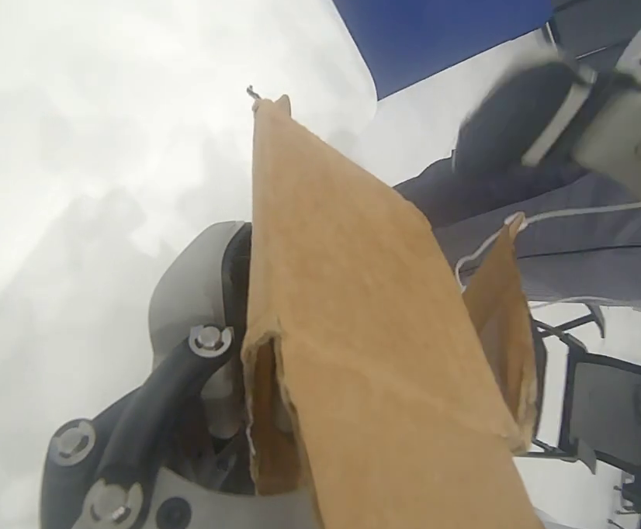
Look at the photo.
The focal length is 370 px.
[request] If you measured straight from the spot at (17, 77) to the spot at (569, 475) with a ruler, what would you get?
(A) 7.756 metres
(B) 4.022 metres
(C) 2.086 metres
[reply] (B)
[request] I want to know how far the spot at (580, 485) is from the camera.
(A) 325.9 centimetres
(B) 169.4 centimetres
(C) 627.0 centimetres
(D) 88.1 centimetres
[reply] (A)
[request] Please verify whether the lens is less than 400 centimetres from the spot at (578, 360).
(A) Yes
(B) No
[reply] (A)
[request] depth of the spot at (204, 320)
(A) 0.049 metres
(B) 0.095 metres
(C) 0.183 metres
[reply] (B)
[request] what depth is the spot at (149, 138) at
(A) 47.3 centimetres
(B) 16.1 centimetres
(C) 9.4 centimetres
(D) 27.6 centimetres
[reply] (D)
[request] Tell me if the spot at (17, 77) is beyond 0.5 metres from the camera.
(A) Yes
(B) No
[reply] (B)
